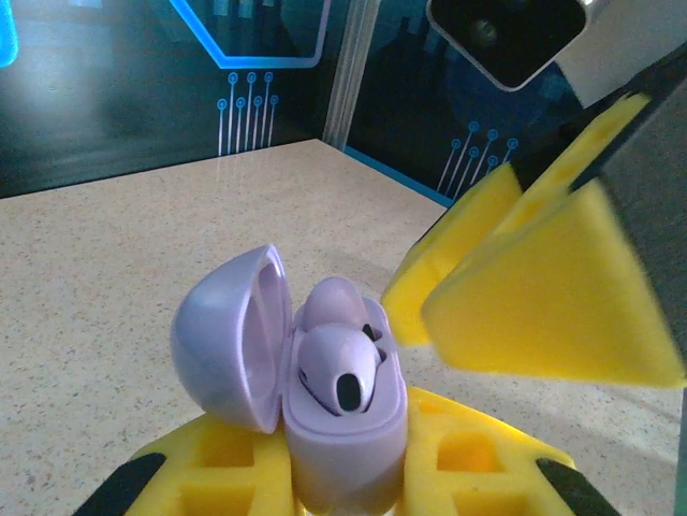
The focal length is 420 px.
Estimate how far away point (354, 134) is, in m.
0.88
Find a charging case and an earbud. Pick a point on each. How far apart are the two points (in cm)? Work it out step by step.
Charging case: pixel (237, 335), depth ≈ 5.8 cm
Earbud: pixel (339, 359), depth ≈ 6.2 cm
Gap across the image ≈ 1.5 cm
Depth gap = 6.2 - 5.8 = 0.4 cm
Total distance = sqrt(gap across the image^2 + depth gap^2) = sqrt(1.5^2 + 0.4^2) = 1.6 cm
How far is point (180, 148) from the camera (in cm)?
63.9
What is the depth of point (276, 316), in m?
0.09
